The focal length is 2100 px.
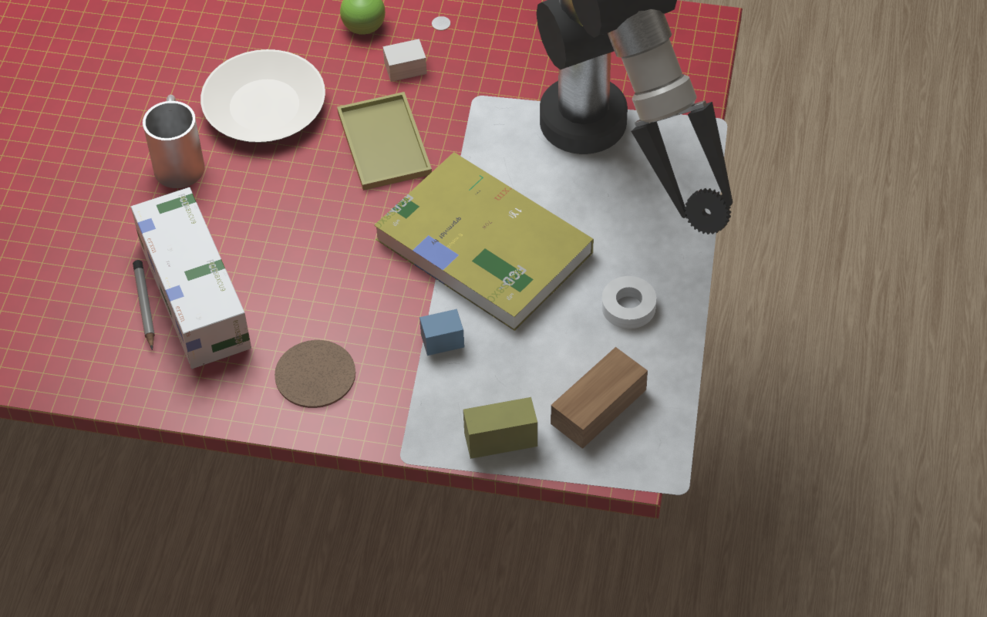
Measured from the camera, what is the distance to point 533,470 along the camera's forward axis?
241.6 cm

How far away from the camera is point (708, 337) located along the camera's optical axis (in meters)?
3.448

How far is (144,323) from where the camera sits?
2.539m

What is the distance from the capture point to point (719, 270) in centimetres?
353.1

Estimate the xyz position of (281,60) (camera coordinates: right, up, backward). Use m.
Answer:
(-0.282, 0.329, -2.786)

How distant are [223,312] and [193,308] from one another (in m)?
0.036

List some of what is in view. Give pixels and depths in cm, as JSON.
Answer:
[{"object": "tray", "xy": [384, 140], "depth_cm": 271.7}, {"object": "block", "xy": [405, 60], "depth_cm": 276.3}]

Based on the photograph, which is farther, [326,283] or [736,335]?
[736,335]

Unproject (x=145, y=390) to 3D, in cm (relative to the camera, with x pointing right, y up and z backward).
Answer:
(-41.3, -9.8, -249.3)

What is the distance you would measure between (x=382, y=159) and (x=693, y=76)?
430 millimetres

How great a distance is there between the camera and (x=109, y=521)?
10.694ft

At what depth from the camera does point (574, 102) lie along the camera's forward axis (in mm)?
2656

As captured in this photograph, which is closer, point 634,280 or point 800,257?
point 634,280

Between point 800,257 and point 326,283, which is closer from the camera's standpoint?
point 326,283

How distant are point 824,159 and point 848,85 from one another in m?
0.184

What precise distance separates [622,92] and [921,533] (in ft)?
3.076

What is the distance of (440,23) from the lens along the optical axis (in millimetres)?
2842

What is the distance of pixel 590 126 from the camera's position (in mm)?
2682
